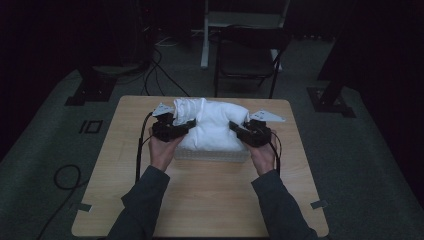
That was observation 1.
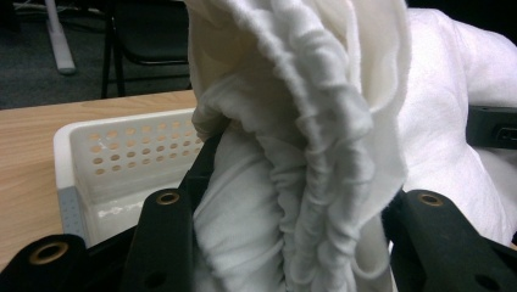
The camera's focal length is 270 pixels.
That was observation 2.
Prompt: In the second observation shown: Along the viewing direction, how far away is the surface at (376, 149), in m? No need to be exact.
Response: 0.06 m

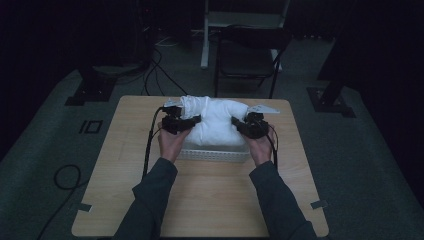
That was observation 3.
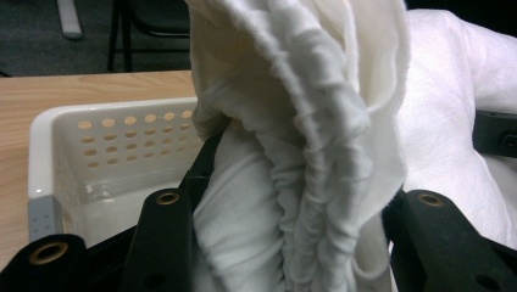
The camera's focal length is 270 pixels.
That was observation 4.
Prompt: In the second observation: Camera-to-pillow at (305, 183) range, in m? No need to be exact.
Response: 0.07 m

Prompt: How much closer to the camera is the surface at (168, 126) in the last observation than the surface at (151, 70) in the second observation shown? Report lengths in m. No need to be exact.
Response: 1.19 m

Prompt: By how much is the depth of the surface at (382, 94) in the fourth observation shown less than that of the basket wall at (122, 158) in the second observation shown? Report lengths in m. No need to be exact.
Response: 0.20 m

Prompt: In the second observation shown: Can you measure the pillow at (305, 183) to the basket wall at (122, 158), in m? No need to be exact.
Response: 0.25 m

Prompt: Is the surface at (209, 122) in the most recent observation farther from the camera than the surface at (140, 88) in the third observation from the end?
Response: no

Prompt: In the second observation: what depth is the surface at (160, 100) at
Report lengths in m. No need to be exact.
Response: 0.40 m

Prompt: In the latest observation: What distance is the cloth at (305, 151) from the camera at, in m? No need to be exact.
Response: 0.06 m

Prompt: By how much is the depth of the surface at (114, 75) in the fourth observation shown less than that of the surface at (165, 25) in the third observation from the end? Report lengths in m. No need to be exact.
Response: 0.62 m

